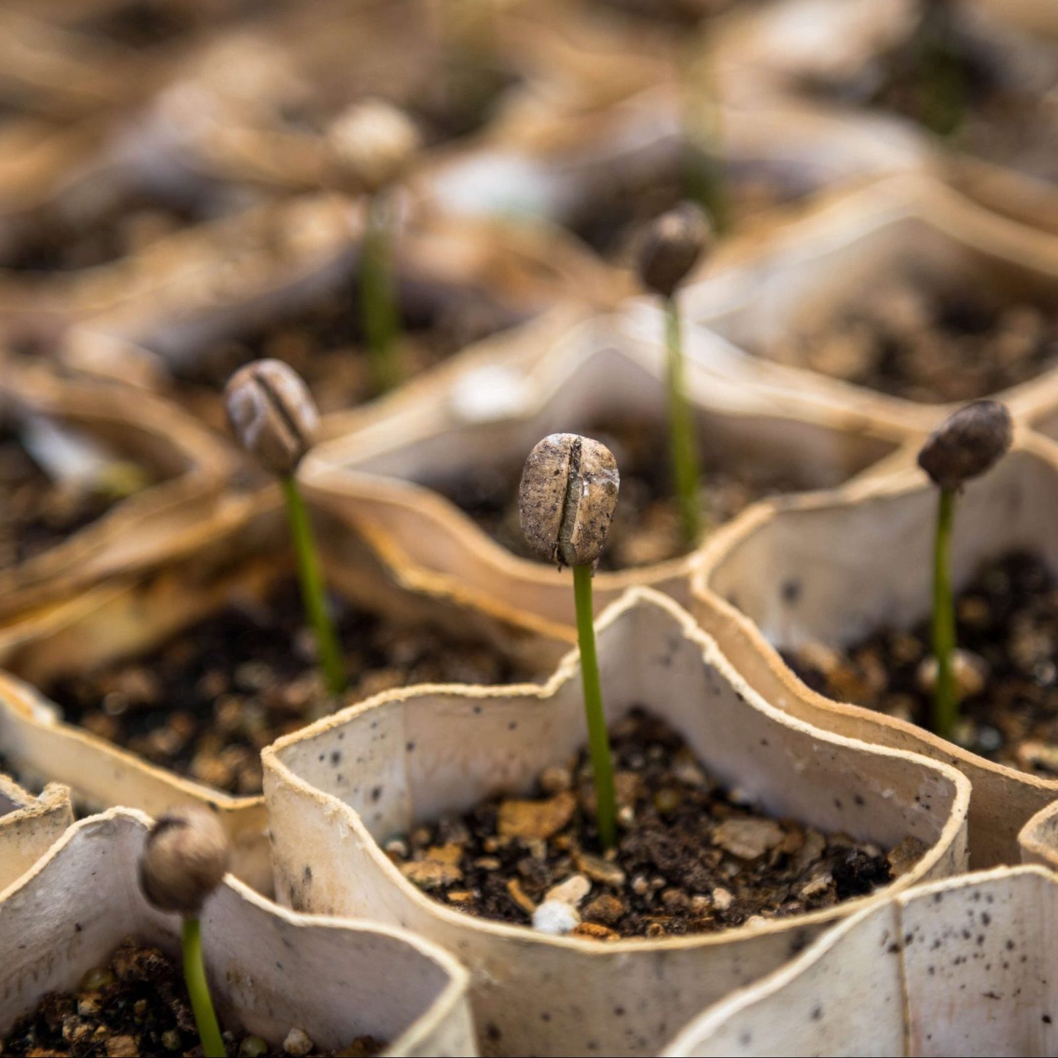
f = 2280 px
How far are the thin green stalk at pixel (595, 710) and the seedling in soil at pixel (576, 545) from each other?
~22mm
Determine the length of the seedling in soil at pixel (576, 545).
~38mm
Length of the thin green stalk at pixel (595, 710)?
~28mm
